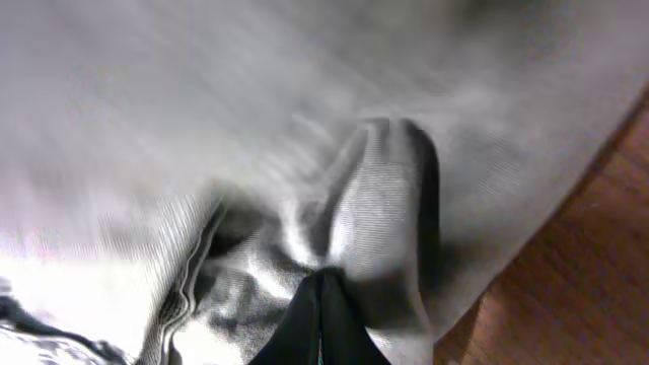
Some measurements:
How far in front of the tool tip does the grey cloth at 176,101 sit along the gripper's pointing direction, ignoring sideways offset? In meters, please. 0.036 meters
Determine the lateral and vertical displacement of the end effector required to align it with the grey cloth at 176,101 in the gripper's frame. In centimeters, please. left by 4.7 centimeters, then up by 5.0 centimeters
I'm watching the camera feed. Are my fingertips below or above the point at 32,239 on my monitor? below
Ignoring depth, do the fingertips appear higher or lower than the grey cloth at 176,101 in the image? lower
